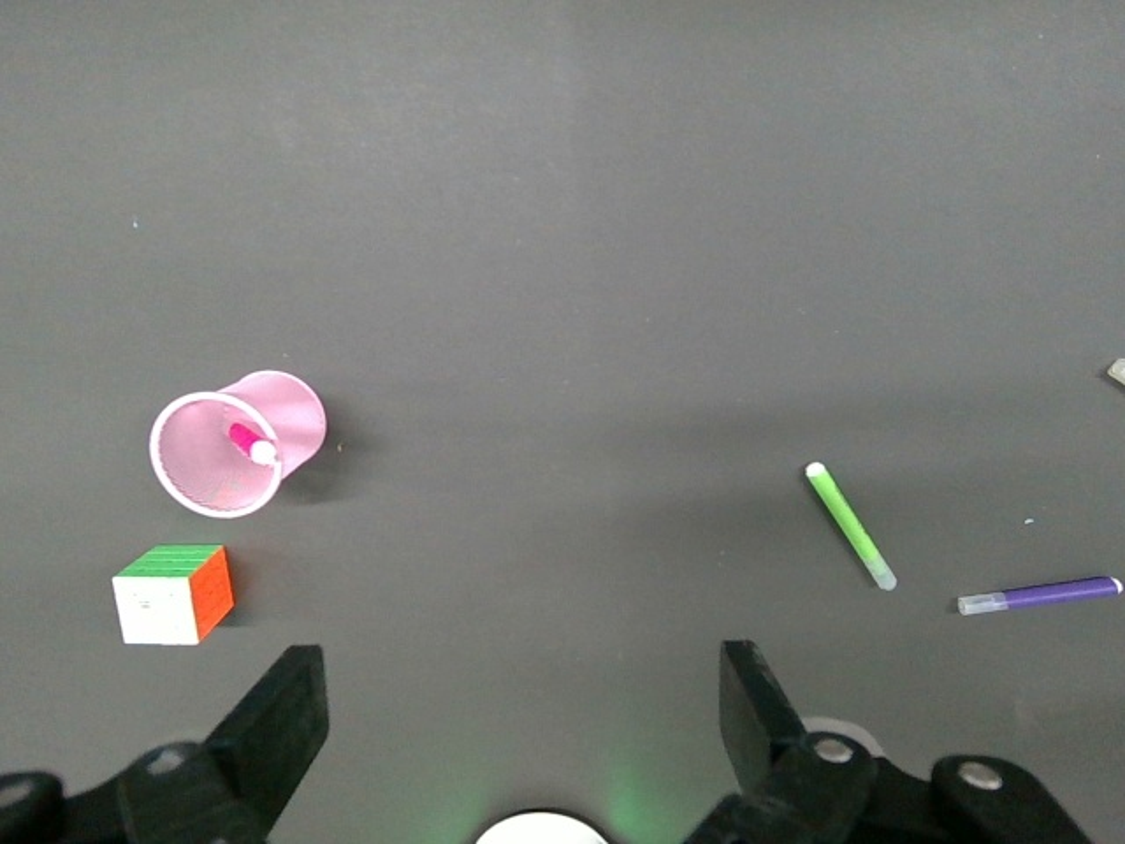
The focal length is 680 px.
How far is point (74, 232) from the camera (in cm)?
51.3
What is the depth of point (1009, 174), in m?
0.494
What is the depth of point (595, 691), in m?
0.613
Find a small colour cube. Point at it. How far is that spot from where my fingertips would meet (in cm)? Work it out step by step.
Where the fingertips would meet: at (525, 687), depth: about 16.4 cm
Small colour cube: at (173, 593), depth: about 52.6 cm
Ahead = object depth - fingertip depth = 52.6 - 16.4 = 36.2 cm
Right of the fingertips: about -29.7 cm
Down from the fingertips: about 6.5 cm
Distance = sqrt(ahead^2 + right^2 + down^2) = sqrt(36.2^2 + (-29.7)^2 + 6.5^2) = 47.3 cm
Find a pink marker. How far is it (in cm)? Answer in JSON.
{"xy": [255, 447], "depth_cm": 44.8}
